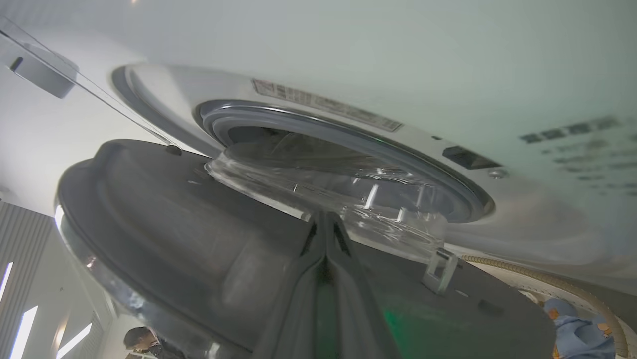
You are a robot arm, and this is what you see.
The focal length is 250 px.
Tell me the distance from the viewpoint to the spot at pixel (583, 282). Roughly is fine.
about 0.29 m
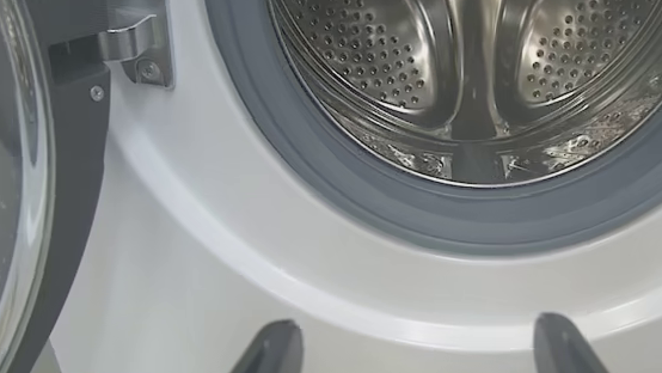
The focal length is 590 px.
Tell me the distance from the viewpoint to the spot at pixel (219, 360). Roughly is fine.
about 0.46 m
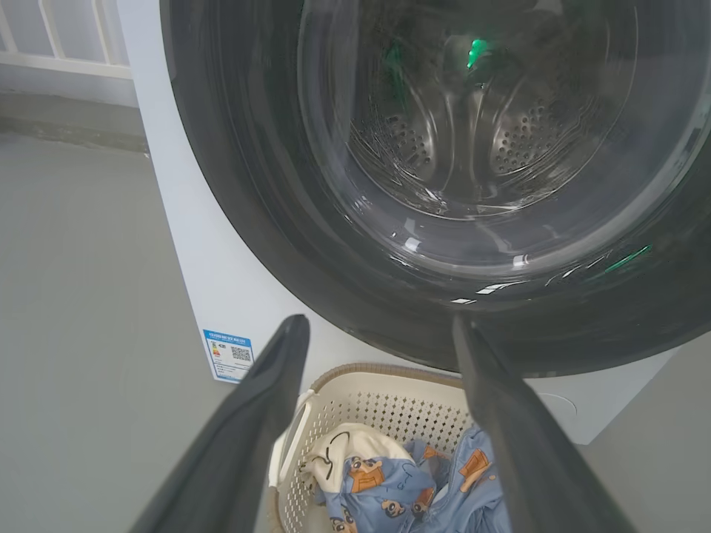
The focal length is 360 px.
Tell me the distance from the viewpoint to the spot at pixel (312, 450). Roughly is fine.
about 0.43 m
